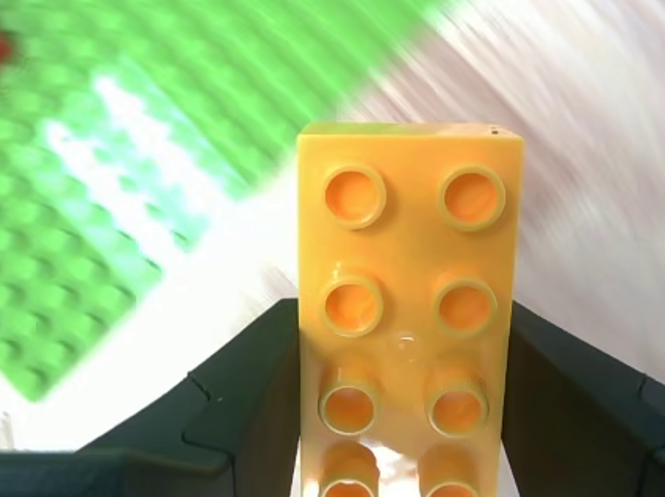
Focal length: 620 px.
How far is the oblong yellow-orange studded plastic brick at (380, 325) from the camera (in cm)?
9.4
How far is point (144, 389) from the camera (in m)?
0.26
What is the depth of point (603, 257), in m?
0.26
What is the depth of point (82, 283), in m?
0.26
